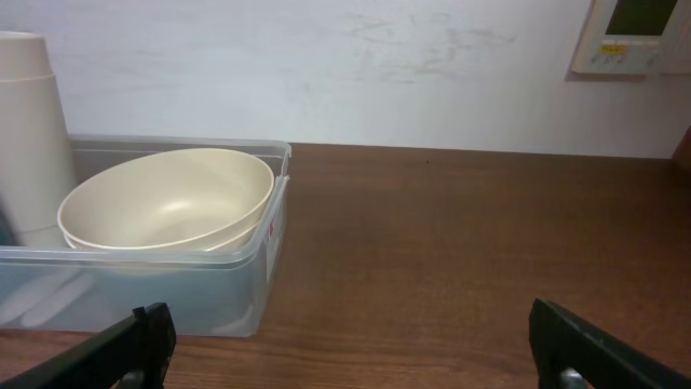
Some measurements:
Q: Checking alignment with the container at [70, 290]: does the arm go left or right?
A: left
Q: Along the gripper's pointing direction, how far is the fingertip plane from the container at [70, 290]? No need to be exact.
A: roughly 5 inches
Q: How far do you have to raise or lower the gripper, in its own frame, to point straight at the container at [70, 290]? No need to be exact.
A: down 4 inches
